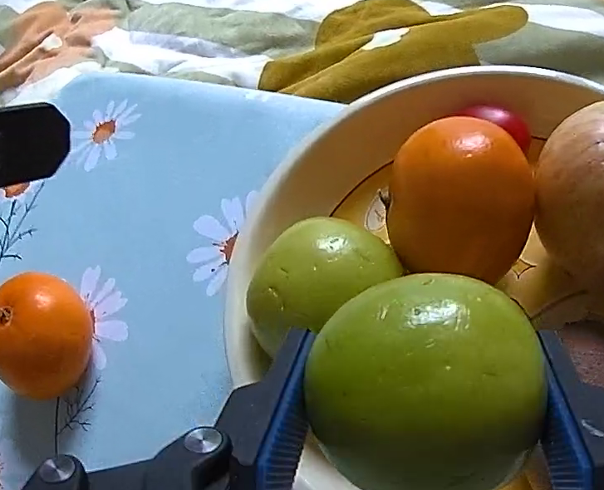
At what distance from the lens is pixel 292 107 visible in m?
0.273

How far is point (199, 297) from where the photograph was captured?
0.748ft

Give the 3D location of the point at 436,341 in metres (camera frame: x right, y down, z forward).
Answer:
(0.024, 0.018, 0.089)

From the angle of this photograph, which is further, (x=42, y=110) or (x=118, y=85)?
(x=118, y=85)

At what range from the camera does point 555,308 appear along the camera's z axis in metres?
0.174

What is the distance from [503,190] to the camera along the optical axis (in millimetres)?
148

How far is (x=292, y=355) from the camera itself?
106mm

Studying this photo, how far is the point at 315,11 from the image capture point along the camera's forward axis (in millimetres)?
617

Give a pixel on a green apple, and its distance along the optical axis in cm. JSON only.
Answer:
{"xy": [424, 388], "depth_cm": 8.6}

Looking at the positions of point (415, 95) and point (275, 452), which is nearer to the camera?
point (275, 452)

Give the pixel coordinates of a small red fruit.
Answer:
(500, 122)

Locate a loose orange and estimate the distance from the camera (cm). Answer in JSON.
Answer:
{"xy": [36, 334], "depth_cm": 19.5}

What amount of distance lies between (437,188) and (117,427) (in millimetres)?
169

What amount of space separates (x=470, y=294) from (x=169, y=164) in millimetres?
214

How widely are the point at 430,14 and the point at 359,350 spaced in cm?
56.4

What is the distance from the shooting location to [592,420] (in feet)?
0.239

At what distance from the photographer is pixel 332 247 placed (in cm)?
15.5

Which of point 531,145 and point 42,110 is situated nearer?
point 42,110

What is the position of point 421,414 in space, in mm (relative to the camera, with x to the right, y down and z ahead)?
(20, 30, 85)

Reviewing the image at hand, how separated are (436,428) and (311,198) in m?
0.138

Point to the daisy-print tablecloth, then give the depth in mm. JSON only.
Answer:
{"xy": [151, 178], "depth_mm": 273}
